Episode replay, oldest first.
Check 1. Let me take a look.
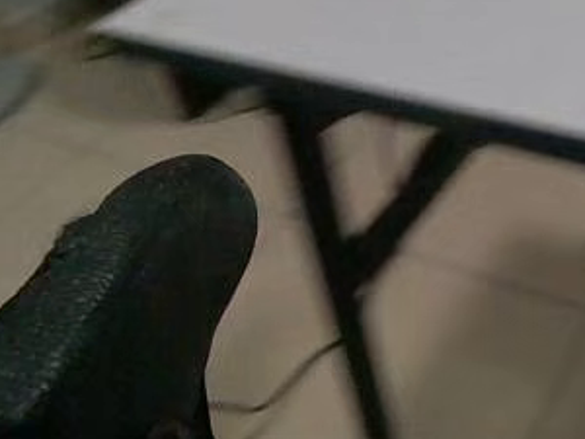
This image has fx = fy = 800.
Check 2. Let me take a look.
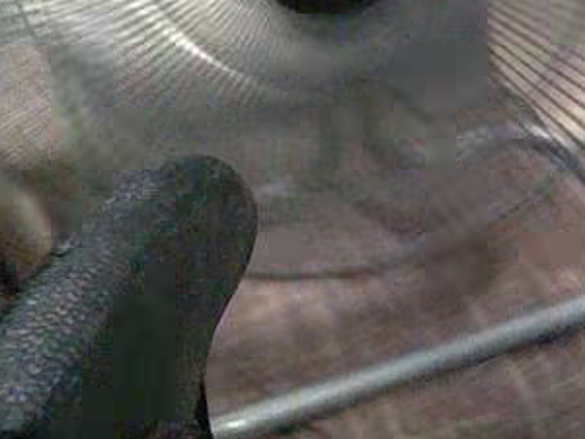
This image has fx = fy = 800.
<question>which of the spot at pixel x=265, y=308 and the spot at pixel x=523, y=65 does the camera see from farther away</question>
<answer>The spot at pixel x=265, y=308</answer>
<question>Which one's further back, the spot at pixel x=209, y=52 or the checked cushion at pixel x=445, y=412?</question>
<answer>The checked cushion at pixel x=445, y=412</answer>
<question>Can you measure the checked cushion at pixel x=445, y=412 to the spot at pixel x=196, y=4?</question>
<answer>319mm</answer>
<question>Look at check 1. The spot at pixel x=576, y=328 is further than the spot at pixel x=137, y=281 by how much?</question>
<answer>921mm</answer>
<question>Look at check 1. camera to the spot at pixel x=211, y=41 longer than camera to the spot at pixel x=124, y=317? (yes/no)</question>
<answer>Yes</answer>
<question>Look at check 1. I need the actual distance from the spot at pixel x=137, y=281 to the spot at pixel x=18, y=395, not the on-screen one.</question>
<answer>14mm</answer>
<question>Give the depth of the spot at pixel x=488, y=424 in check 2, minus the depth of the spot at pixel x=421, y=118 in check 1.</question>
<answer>197mm</answer>
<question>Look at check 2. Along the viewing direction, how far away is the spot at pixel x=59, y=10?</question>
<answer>350mm</answer>
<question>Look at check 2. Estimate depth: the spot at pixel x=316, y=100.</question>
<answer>397mm</answer>
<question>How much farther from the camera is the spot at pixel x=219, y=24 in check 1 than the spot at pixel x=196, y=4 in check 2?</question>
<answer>69mm</answer>
